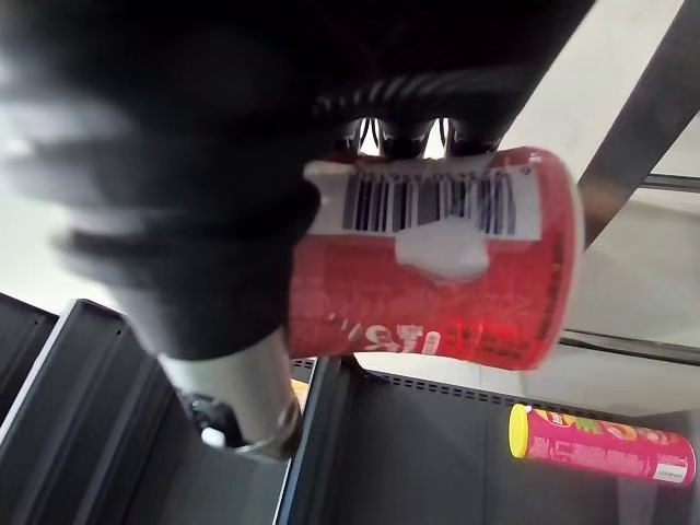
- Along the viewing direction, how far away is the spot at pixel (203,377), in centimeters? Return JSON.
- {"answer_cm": 7}
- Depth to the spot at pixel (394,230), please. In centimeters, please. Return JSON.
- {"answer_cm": 9}
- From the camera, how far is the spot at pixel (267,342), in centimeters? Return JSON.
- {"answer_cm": 7}
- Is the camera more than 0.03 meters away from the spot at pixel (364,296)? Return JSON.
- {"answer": true}
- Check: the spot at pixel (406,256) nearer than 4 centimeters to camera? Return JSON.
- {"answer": false}
